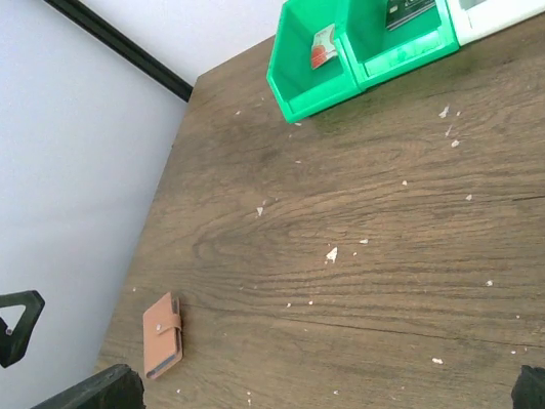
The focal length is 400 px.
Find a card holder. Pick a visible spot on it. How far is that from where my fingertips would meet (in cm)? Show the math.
Where the fingertips would meet: pixel (328, 390), depth ≈ 9.5 cm
Card holder: pixel (162, 336), depth ≈ 57.4 cm
Ahead = object depth - fingertip depth = 57.4 - 9.5 = 47.9 cm
Right of the fingertips ≈ -23.2 cm
Down from the fingertips ≈ 9.6 cm
Straight-line distance = sqrt(ahead^2 + right^2 + down^2) = sqrt(47.9^2 + (-23.2)^2 + 9.6^2) = 54.1 cm
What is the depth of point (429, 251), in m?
0.38
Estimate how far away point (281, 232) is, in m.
0.52
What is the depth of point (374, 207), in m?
0.44
